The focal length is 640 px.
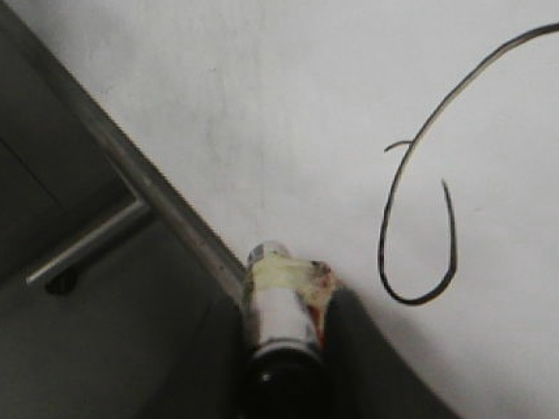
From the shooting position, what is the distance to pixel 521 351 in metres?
0.214

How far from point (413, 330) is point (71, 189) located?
4.464ft

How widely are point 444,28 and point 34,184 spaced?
1.349m

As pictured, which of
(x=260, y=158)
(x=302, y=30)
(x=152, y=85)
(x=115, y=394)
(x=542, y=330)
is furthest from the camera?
(x=115, y=394)

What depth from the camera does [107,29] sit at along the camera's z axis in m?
0.393

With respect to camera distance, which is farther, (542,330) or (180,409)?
(542,330)

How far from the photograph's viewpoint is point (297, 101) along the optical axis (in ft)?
0.909

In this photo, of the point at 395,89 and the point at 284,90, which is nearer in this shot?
the point at 395,89

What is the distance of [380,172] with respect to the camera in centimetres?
24.8

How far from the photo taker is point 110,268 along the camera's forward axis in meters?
1.482

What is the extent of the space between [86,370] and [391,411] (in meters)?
1.400

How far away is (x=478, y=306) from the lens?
0.735 feet

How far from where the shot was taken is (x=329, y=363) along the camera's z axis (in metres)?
0.100

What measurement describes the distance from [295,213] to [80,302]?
1.278 m

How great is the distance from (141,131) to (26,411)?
3.859 ft

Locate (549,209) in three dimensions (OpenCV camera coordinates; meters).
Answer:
(0.084, 0.000, 0.201)

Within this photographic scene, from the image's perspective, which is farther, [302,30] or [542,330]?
[302,30]

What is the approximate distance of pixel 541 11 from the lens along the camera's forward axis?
7.65 inches

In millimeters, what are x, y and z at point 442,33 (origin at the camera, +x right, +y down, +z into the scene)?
(57, -62, 221)

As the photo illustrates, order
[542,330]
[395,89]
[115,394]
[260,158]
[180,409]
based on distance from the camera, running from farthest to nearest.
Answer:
[115,394] > [260,158] > [395,89] > [542,330] > [180,409]

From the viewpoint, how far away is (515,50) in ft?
0.662

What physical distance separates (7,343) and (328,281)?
148.9 cm

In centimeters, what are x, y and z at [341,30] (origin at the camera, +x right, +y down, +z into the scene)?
(2.5, -7.2, 25.4)
